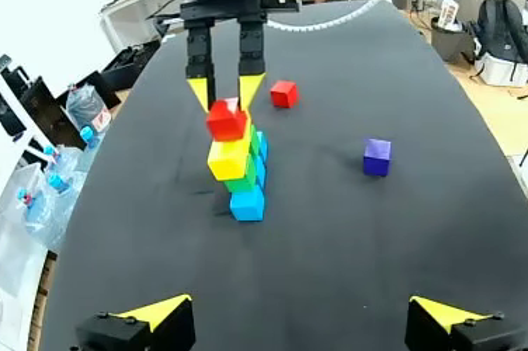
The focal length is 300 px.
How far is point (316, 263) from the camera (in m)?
0.300
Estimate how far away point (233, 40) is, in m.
0.649
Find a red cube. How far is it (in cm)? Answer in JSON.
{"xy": [226, 120], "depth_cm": 26.3}
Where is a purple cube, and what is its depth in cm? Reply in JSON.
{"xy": [377, 157], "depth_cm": 33.0}
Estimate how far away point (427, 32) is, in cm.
202.5
